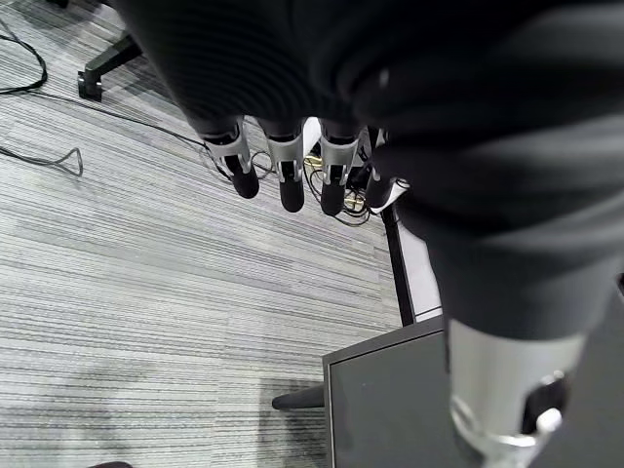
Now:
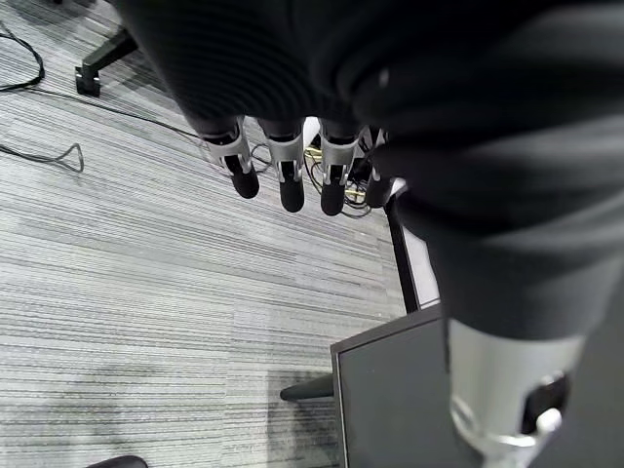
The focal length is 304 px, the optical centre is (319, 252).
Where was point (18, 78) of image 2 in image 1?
[20, 81]
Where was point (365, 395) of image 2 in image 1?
[355, 407]
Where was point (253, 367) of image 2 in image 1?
[246, 374]
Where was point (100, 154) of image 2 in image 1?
[100, 158]
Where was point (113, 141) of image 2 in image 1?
[113, 146]
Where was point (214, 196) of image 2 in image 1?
[213, 202]
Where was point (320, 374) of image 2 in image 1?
[313, 383]
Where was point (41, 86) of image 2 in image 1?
[43, 89]
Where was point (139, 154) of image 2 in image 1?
[140, 159]
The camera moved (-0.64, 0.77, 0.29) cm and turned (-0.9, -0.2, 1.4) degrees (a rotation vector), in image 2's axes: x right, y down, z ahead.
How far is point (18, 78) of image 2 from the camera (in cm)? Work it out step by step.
In image 1: (20, 81)
Lens distortion: small
Without the rotation = (20, 81) rotated by (0.9, 0.2, -1.4) degrees = (15, 83)
Shift in y = 83 − 78 = 5 px, too small to triangulate
Depth ≈ 60.4 cm
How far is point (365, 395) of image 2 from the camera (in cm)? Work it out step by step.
In image 1: (355, 407)
Lens distortion: small
Without the rotation = (355, 407) rotated by (0.9, 0.2, -1.4) degrees = (359, 400)
Shift in x = 359 − 365 = -6 px, too small to triangulate
Depth ≈ 40.3 cm
